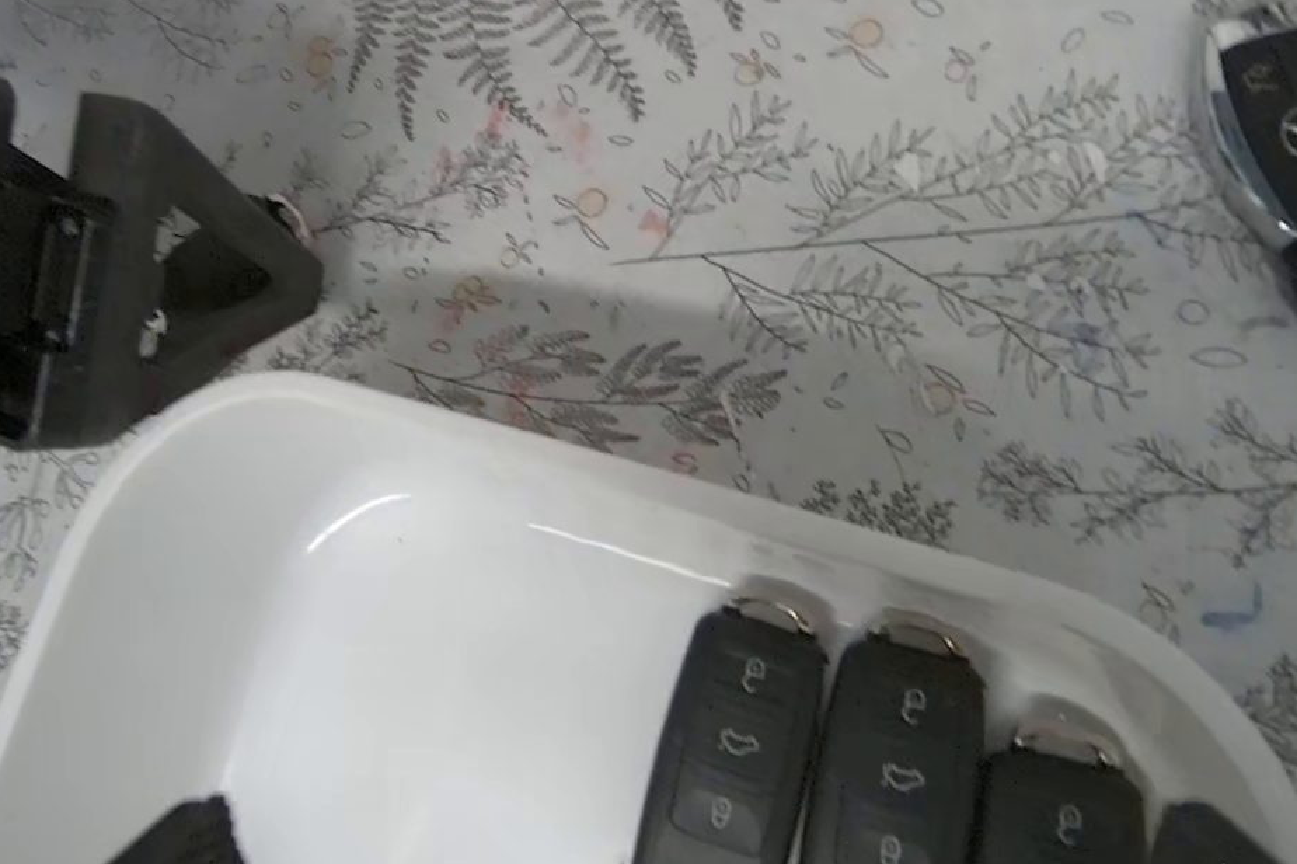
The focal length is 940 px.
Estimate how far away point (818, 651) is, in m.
0.212
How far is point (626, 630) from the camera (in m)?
0.233
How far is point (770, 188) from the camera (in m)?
0.257
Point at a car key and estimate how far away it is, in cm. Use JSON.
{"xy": [903, 724], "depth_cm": 20.1}
